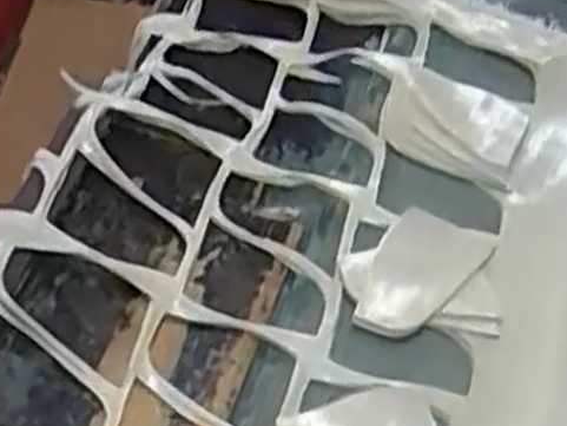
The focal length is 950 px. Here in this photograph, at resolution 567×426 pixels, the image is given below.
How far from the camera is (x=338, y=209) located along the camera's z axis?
0.650m

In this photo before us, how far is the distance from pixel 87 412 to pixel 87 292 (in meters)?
0.085

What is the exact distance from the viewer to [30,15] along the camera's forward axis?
2326 millimetres

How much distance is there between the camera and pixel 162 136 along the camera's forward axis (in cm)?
68.1

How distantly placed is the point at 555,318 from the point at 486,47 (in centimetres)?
24.6

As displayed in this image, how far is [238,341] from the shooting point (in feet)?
1.931

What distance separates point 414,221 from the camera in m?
0.604

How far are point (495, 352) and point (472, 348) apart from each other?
0.051 ft

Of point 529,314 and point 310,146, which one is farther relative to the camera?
point 310,146

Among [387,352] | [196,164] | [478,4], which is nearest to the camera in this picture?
[387,352]

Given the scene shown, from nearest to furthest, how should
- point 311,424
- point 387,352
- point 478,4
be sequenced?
point 311,424
point 387,352
point 478,4

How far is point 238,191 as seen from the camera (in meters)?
0.663

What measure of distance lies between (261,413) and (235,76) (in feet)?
0.956

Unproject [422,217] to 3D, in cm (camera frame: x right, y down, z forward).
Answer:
(9.0, 0.3, 60.3)

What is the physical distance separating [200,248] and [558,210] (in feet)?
0.811

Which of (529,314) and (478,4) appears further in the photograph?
(478,4)

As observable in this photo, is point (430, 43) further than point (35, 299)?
Yes

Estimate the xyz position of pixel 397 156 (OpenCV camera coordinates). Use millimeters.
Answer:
(81, -40, 667)

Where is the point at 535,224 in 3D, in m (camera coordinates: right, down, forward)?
(0.174, 0.008, 0.639)

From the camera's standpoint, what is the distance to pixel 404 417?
545mm

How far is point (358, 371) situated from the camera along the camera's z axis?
58.1 centimetres

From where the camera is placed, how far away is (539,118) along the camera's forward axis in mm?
678

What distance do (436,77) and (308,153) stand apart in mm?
112
